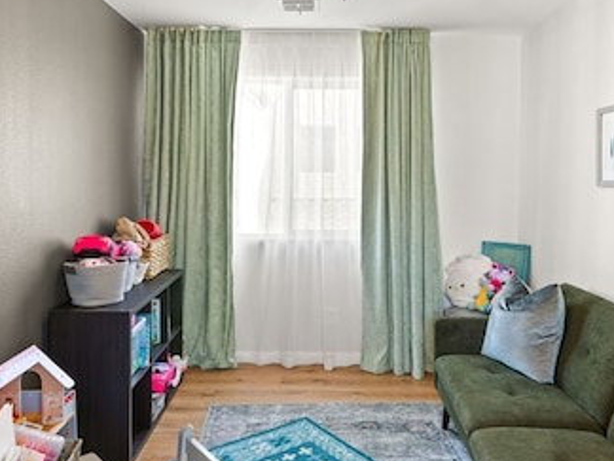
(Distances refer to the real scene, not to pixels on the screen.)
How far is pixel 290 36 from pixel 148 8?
3.48ft

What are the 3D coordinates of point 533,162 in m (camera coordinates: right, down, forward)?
(1.66, -0.51, 3.74)

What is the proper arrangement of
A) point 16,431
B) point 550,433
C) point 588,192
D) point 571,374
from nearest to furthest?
point 16,431, point 550,433, point 571,374, point 588,192

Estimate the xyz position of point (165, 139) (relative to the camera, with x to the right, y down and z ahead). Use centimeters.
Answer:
(-104, -68, 380)

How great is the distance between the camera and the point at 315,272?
13.2ft

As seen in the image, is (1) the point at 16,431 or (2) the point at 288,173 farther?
(2) the point at 288,173

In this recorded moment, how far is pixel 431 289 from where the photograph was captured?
12.7 ft

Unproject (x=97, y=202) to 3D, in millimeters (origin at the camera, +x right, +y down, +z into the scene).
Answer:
(-1306, -188, 3246)

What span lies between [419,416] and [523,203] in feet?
5.83

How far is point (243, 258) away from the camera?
4066mm

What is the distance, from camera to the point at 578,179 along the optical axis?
122 inches

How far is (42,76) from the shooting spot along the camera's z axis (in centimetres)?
251

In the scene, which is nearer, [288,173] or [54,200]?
[54,200]

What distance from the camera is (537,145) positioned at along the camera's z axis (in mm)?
3668

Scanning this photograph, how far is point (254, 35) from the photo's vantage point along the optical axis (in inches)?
151

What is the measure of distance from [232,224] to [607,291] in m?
2.46

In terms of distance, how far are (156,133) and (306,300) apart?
67.1 inches

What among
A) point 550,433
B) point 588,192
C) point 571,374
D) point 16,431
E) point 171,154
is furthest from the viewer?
point 171,154

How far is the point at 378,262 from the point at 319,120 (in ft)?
3.80

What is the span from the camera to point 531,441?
208 cm

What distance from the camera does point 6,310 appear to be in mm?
2280

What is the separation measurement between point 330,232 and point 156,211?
1.32 meters

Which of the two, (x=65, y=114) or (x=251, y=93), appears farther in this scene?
(x=251, y=93)
